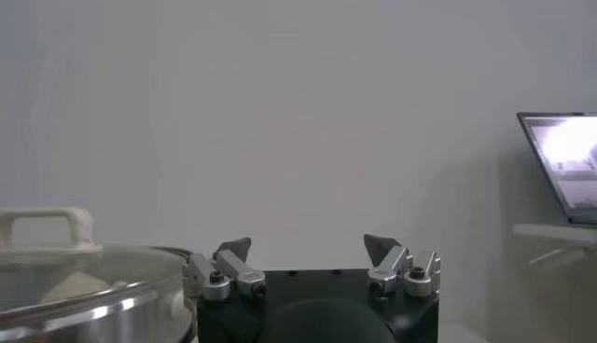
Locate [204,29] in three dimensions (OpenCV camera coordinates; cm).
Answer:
(-21.6, -33.4, 69.1)

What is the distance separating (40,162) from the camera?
665 millimetres

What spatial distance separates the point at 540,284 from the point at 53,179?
1.124 meters

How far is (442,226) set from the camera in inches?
27.69

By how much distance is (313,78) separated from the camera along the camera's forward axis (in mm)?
701

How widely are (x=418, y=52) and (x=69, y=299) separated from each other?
0.773 metres

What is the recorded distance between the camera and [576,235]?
1.646 ft

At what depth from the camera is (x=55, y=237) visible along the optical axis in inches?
26.12

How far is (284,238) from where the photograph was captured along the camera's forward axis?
68.5 centimetres

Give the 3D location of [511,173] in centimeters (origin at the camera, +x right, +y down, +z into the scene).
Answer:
(50.0, -0.8, 72.1)

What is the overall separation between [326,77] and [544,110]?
54.0 cm

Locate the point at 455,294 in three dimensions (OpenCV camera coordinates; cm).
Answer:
(35.4, 26.7, 69.6)

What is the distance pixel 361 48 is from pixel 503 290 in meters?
0.647

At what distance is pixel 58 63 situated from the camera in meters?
0.670

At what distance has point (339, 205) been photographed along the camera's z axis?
0.694 meters

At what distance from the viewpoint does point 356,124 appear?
70.3 centimetres

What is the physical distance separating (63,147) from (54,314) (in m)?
0.612

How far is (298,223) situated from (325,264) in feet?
0.359
